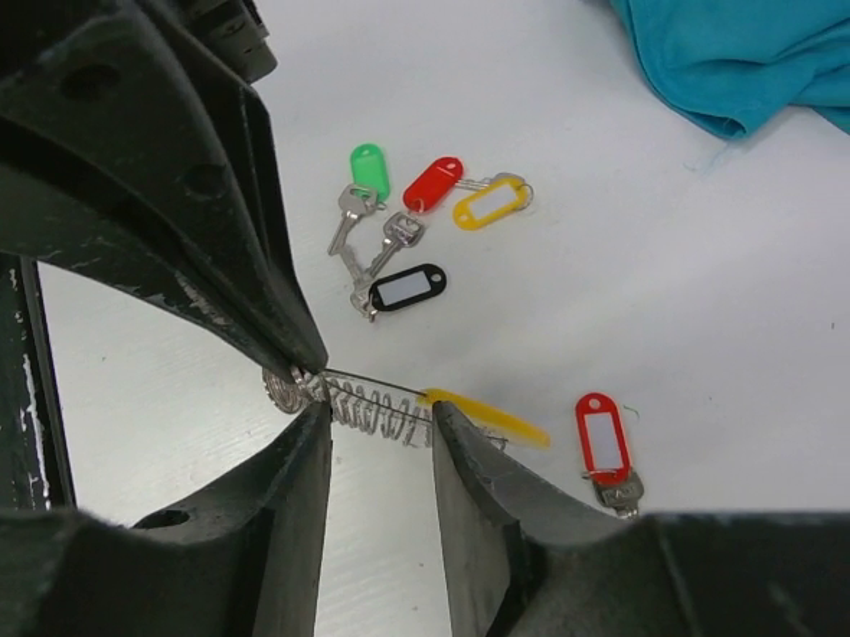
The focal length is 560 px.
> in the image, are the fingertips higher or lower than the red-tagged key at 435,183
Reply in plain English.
The fingertips are lower in the image.
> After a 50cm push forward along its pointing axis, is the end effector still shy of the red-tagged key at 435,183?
No.
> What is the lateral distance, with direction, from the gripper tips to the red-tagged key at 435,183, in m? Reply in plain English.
With respect to the gripper tips, the lateral displacement of the red-tagged key at 435,183 is 0.033m to the right.
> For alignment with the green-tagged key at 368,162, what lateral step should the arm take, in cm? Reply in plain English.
The sideways correction needed to align the end effector with the green-tagged key at 368,162 is 1.1cm to the left.
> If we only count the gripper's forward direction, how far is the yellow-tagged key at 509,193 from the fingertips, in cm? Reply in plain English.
Depth-wise, along the approach, the yellow-tagged key at 509,193 lies in front of the fingers by 21.5cm.
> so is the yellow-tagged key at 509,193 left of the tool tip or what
No.
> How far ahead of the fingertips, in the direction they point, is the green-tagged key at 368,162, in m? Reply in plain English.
The approach-axis offset between the TCP and the green-tagged key at 368,162 is 0.249m.
